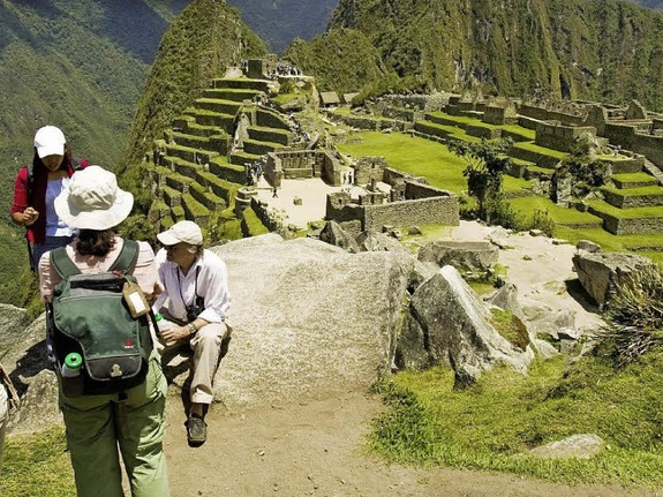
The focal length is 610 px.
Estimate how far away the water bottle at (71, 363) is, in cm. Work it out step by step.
Edges: (71, 352), (71, 378)
Real size ≈ 15.3 cm
Apparent size = 378 - 352 = 26 px
Depth = focal length * real size / apparent size = 610 * 15.3 / 26 = 359.0 cm
